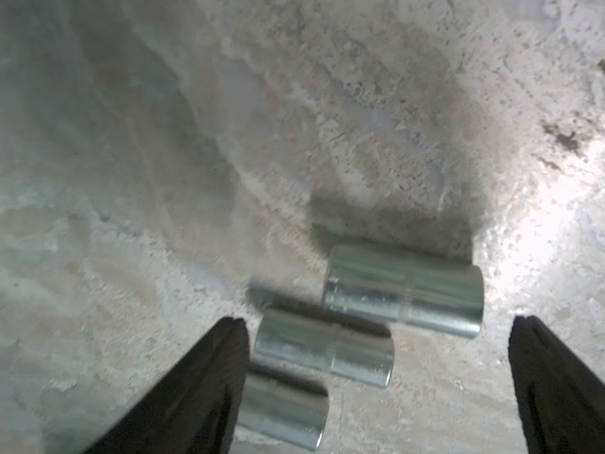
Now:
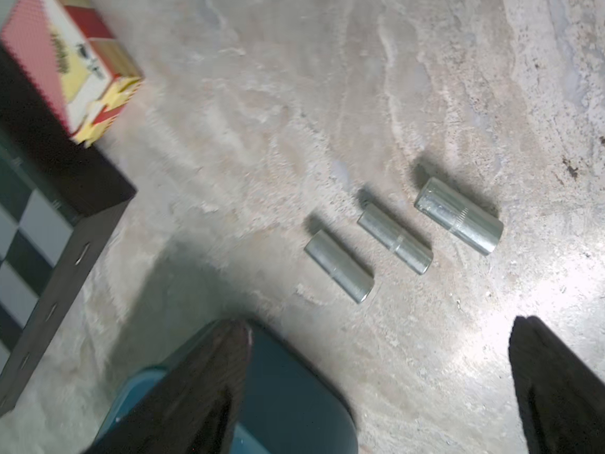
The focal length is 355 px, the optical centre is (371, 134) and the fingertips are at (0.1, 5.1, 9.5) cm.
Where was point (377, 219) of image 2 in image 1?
[288, 332]
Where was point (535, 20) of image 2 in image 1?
out of view
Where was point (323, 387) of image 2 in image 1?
out of view
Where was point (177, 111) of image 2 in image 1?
out of view
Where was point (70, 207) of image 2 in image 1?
out of view
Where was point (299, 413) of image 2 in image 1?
out of view
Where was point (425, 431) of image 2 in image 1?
out of view
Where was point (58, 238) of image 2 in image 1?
out of view
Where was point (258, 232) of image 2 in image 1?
[144, 390]
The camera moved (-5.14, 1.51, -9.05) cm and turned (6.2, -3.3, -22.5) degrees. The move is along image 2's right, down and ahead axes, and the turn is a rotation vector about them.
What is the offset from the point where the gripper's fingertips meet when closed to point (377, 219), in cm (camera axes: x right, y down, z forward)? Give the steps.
Match in image 1: (288, 332)
Lens distortion: small
Corrected for the turn = (288, 332) rotated by (-6.2, 3.3, 22.5) degrees = (225, 334)
Shift in x = 225 - 377 = -152 px
Pixels from centre = 225 - 371 = -146 px
Depth = (focal length * move right - pixels from centre * move ahead) / shift = (355 * (-5.14) - (-146) * (-9.05)) / (-152) = (-1824.7 - 1321.3) / (-152) = -3146 / (-152) = 20.7 cm
Right of the camera ~ 0.4 cm
Down from the camera ~ 4.7 cm
Offset = (right, down, depth) - fingertips = (0.4, 4.7, 20.7) - (0.1, 5.1, 9.5) = (0.3, -0.4, 11.2) cm
Is that point where the fingertips would close? no
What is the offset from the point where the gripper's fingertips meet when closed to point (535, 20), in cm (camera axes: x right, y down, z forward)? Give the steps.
Match in image 1: out of view, so can't triangulate
Depth by eye ~ 17.4 cm
Right of the camera ~ 8.1 cm
Down from the camera ~ -5.2 cm
Offset = (right, down, depth) - fingertips = (8.1, -5.2, 17.4) - (0.1, 5.1, 9.5) = (8.0, -10.3, 7.9) cm
Is that point where the fingertips would close? no
